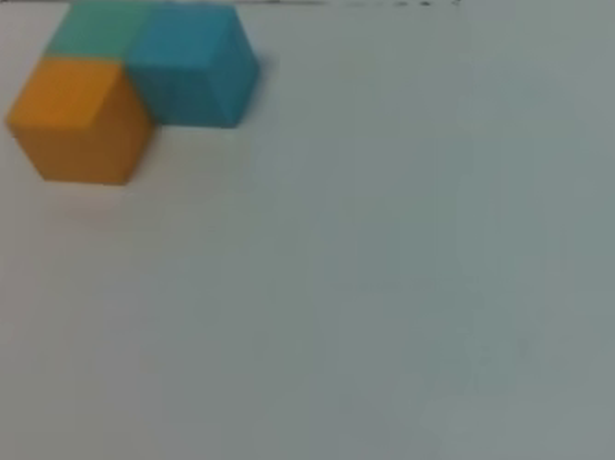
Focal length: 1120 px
To swap the blue block located at (x=192, y=69) and the orange block located at (x=78, y=120), which way should someone at the camera slide the orange block located at (x=78, y=120), left or right? Return JSON.
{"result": "right"}
To push the blue block located at (x=192, y=69) closer to the orange block located at (x=78, y=120), which way in the camera image should the gripper shove it, left or right? Return JSON.
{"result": "left"}
Reading the photo as a north-up map, which of the orange block located at (x=78, y=120) or the teal-green block located at (x=102, y=24) would you reach first when walking in from its southern edge? Return JSON.
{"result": "the orange block"}
